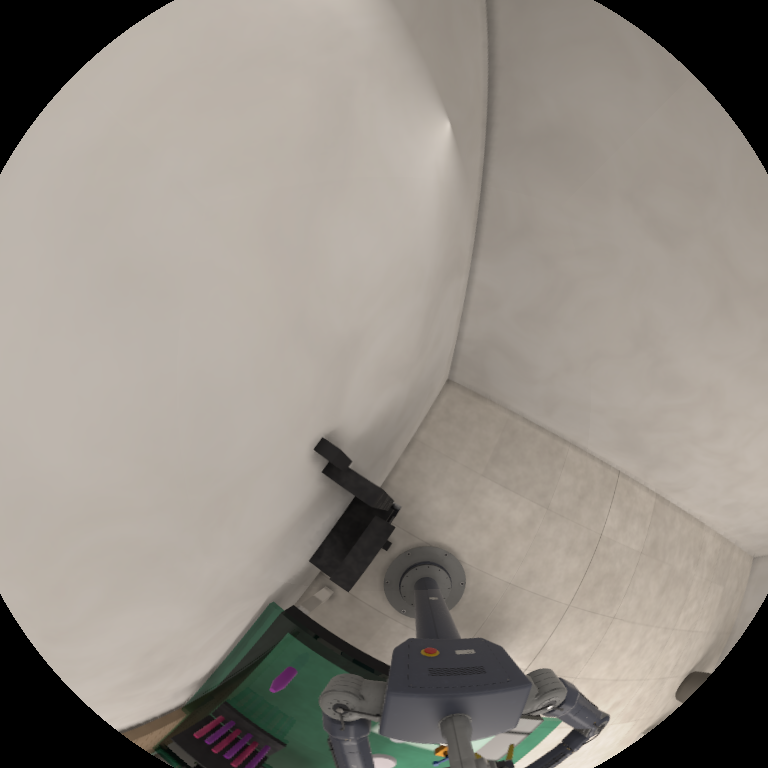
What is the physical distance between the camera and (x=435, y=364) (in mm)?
1427

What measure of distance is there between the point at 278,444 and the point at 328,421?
6.58 inches

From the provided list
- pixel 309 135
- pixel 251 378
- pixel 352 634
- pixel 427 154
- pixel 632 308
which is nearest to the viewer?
pixel 309 135

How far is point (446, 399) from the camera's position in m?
2.022

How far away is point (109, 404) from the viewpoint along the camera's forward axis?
0.166 m

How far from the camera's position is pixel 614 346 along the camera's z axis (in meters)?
0.925

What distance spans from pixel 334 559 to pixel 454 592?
0.882 metres

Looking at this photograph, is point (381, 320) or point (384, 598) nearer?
point (381, 320)

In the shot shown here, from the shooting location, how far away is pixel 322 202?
30.0 centimetres

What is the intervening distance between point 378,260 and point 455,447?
160.6cm

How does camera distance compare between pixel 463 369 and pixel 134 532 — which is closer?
pixel 134 532

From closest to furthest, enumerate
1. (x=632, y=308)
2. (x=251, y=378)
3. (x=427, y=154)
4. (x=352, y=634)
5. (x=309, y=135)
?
(x=309, y=135)
(x=251, y=378)
(x=427, y=154)
(x=632, y=308)
(x=352, y=634)

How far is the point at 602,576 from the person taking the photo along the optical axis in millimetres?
1141

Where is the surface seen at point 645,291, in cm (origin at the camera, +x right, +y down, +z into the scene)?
(104.5, -37.0, 63.4)

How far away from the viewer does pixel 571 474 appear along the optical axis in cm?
160.2

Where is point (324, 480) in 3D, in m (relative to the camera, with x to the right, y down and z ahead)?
(-0.189, 0.307, 0.786)

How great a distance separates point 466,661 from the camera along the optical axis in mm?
354

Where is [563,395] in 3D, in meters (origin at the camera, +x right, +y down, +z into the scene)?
(1.147, 0.074, 1.417)

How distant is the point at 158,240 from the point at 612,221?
118.0 cm

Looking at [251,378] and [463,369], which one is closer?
[251,378]

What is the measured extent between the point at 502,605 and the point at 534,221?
2206 mm

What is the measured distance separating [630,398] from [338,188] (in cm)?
168.8

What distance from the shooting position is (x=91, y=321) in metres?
0.124
